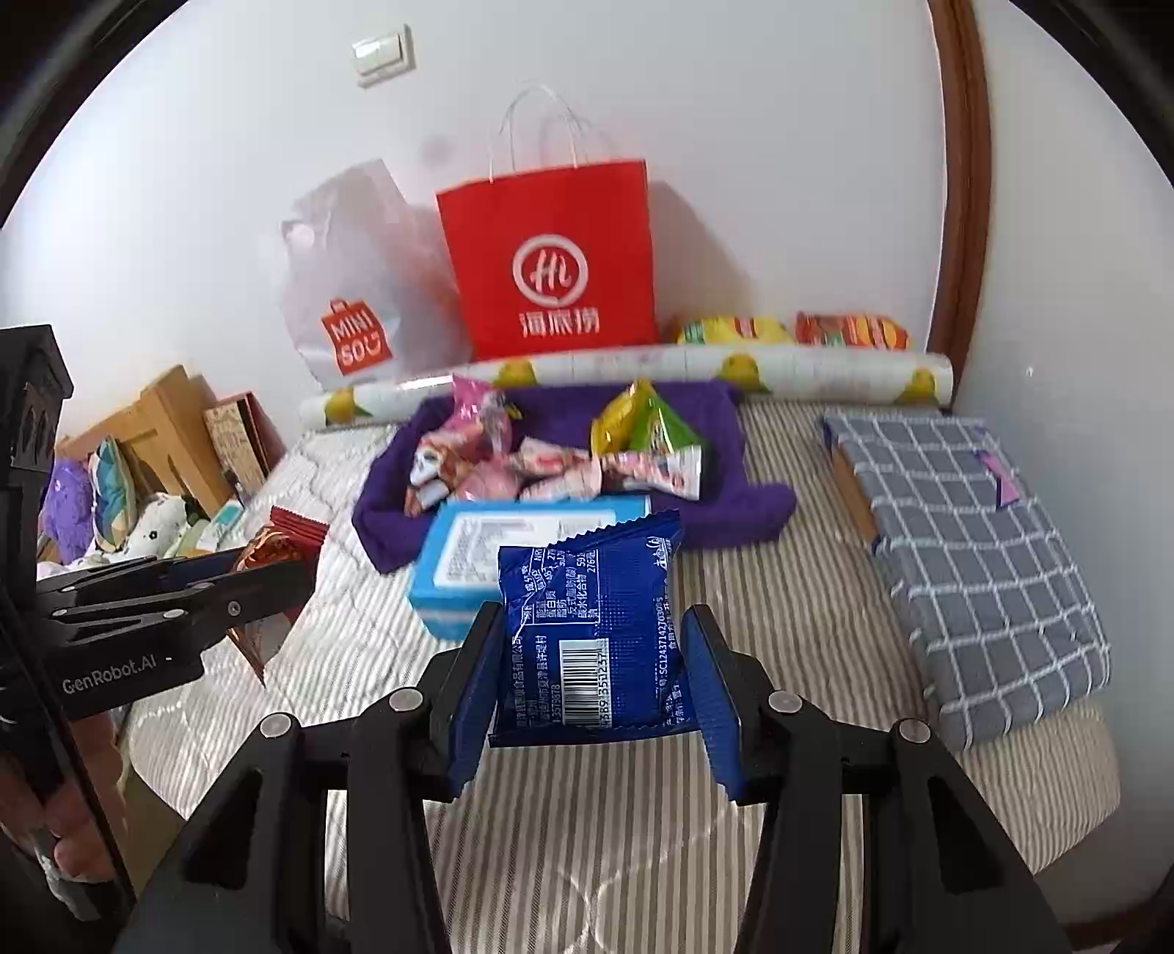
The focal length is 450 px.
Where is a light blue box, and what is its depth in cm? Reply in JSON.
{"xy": [454, 577], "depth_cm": 27.4}
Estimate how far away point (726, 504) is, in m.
0.33
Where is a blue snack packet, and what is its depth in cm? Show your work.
Pixel: (593, 667)
Endpoints: (507, 636), (672, 623)
Span in pixels = sqrt((672 - 507)^2 + (636 - 623)^2) = 166 px
Actual span ≈ 4.2 cm
Distance = focal length * actual span / span in pixels = 450 * 4.2 / 166 = 11.4 cm
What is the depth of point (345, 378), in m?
0.52
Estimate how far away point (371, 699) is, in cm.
26.8
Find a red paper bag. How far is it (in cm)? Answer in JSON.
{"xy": [552, 249], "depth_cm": 43.3}
